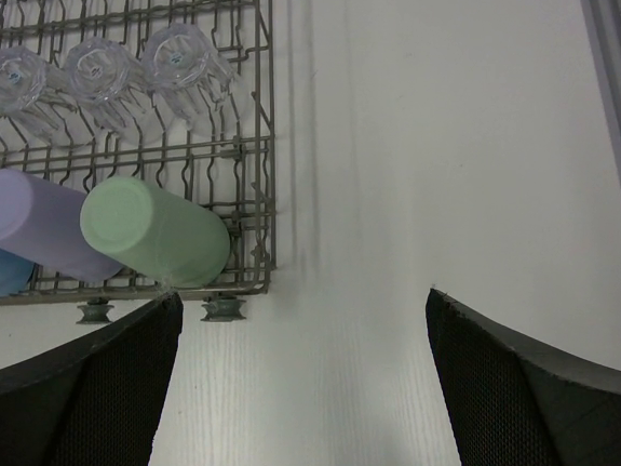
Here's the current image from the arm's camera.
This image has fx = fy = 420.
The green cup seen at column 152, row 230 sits 30 cm from the camera.
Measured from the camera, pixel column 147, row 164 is 47 cm away.
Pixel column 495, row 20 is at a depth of 45 cm.
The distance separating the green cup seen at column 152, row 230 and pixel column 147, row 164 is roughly 19 cm.
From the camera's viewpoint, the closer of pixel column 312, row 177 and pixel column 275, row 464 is pixel column 275, row 464.
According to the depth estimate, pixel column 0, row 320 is 45 cm from the camera.
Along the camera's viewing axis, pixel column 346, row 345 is 40 cm out.
